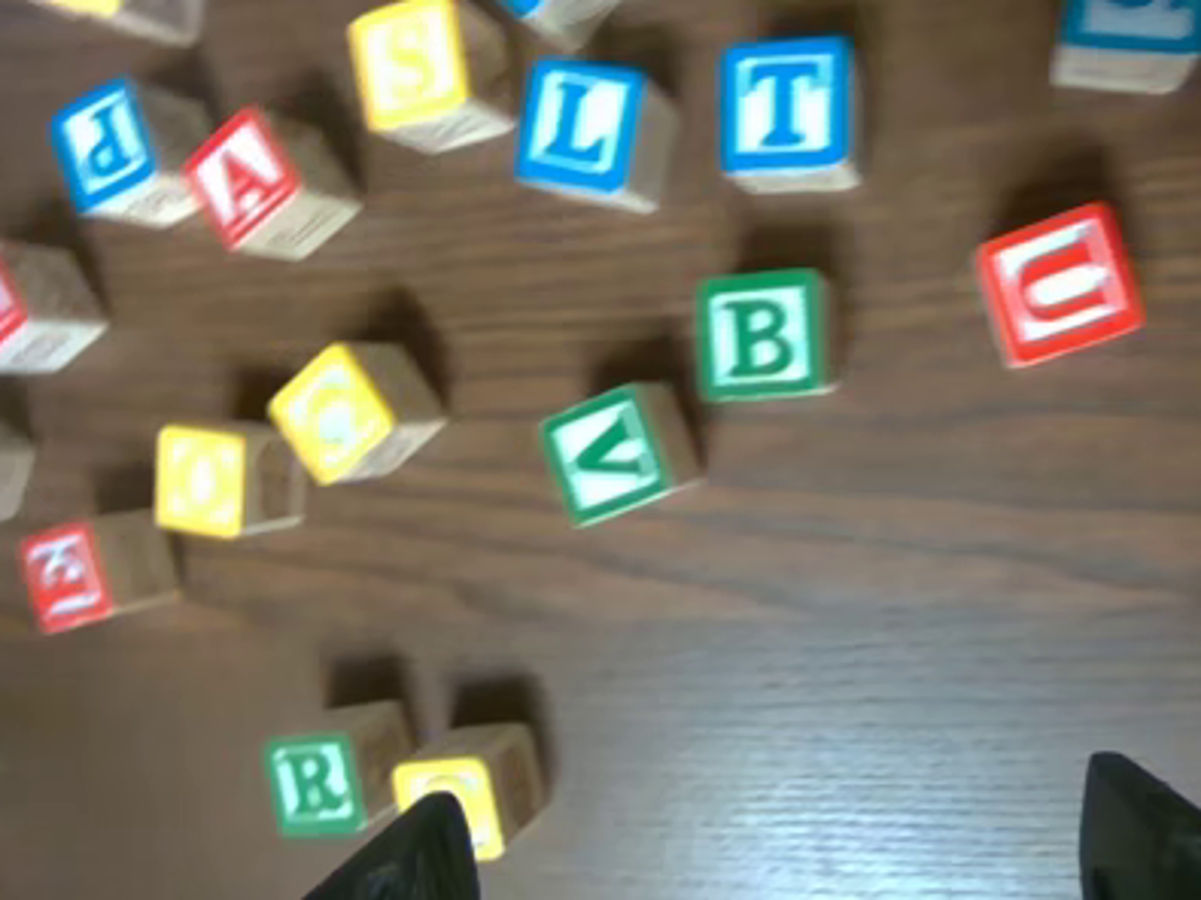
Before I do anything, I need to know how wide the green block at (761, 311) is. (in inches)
1.3
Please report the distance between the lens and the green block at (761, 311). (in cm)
24.2
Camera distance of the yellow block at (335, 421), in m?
0.275
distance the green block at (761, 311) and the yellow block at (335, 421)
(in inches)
4.9
